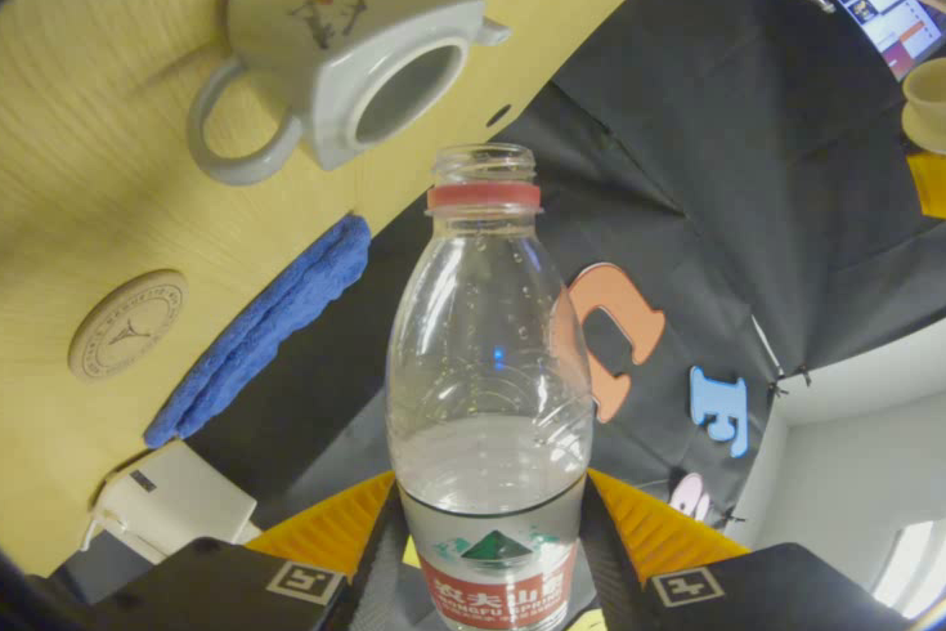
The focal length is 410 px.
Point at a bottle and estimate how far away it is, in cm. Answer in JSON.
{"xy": [489, 407], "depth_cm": 9.7}
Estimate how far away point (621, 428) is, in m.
0.853
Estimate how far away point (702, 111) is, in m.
0.830
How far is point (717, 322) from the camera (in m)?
1.167
